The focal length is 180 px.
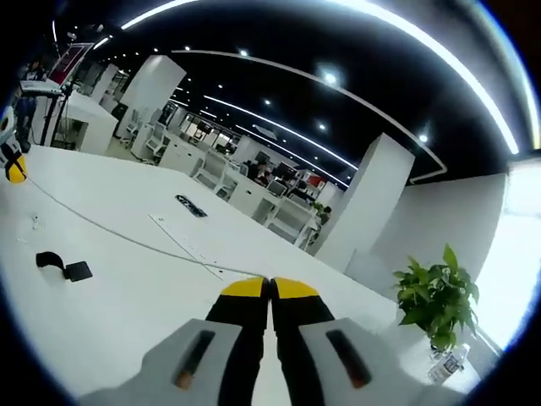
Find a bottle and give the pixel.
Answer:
[448,364]

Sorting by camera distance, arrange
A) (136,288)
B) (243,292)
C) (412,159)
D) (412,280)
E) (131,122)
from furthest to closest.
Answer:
1. (131,122)
2. (412,159)
3. (412,280)
4. (136,288)
5. (243,292)

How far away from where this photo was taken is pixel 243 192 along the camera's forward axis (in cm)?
245.5

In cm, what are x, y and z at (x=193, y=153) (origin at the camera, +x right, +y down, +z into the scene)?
(-123.0, -78.2, 263.2)

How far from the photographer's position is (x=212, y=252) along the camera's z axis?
506mm

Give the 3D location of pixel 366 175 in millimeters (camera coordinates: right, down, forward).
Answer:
(1355, -373, 2235)

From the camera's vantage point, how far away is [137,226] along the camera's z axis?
37.2 cm

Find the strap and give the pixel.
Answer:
(62, 265)

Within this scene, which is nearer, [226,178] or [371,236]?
[371,236]

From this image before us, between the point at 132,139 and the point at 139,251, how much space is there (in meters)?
4.46

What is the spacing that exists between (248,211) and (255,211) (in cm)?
9.2

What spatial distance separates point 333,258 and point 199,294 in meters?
2.21

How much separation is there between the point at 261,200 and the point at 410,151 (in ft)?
8.16

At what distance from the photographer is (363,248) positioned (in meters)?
2.14

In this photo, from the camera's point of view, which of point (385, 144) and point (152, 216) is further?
point (385, 144)

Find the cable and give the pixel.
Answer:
[128, 238]

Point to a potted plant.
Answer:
(435, 296)

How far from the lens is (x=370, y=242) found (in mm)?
2123

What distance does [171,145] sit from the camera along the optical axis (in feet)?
9.00

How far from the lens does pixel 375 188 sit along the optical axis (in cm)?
218.9

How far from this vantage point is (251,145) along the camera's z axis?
4214mm
